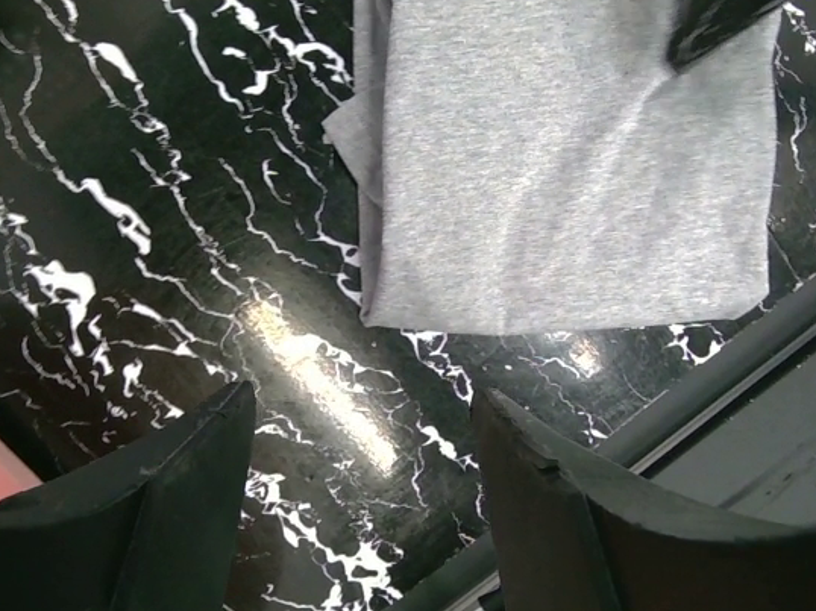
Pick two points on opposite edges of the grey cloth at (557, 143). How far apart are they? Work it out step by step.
True size ≈ 23.5 cm
Edges: (334, 143), (774, 143)
Size in pixels = 774 − 334 = 440 px
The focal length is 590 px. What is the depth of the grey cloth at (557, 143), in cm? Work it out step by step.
Distance from the camera = focal length × true size ÷ size in pixels = 590 × 23.5 ÷ 440 = 31.5 cm
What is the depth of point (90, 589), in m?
0.064
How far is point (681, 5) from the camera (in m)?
0.301
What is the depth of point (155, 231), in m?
0.339
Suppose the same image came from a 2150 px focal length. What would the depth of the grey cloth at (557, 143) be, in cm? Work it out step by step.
Distance from the camera = focal length × true size ÷ size in pixels = 2150 × 23.5 ÷ 440 = 114.8 cm
